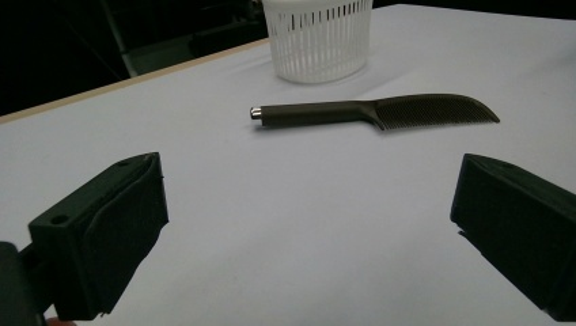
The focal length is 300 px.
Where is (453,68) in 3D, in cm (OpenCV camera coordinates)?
(20.2, -11.6, 35.9)

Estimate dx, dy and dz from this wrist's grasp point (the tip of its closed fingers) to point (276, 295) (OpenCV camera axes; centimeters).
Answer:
(-1.6, 6.5, 3.7)

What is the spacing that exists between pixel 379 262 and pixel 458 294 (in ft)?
0.126

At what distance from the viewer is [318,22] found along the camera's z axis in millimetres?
303

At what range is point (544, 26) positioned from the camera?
45.5 cm

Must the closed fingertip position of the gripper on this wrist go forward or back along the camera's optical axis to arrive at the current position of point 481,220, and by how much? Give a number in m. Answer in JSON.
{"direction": "back", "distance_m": 0.030}

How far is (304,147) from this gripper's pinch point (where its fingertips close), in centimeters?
14.1

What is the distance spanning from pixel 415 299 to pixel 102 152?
27.8 centimetres

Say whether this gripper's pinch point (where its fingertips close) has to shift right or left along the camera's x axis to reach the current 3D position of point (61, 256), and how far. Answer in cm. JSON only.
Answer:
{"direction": "left", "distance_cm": 5.5}

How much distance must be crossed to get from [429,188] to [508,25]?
0.450 metres

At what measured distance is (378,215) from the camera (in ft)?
0.606

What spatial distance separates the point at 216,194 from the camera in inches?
8.39

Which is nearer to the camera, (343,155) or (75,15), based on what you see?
(343,155)

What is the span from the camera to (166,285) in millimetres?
158

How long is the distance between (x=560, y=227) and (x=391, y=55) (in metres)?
0.400

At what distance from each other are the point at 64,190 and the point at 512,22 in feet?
2.156

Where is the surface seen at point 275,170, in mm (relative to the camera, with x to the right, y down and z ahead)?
(-10, 6, 229)

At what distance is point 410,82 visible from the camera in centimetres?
33.7

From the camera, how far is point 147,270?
0.167 m

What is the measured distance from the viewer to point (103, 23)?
1449mm

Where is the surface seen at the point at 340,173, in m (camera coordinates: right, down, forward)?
(0.039, 0.007, 0.221)

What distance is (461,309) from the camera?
136mm

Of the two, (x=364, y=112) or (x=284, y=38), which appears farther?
(x=284, y=38)

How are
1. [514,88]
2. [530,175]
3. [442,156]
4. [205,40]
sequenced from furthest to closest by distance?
[205,40]
[514,88]
[442,156]
[530,175]

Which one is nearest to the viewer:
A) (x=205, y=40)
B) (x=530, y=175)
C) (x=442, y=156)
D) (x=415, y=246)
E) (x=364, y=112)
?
(x=530, y=175)

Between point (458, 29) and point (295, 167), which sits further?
point (458, 29)

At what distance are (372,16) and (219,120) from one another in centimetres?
45.3
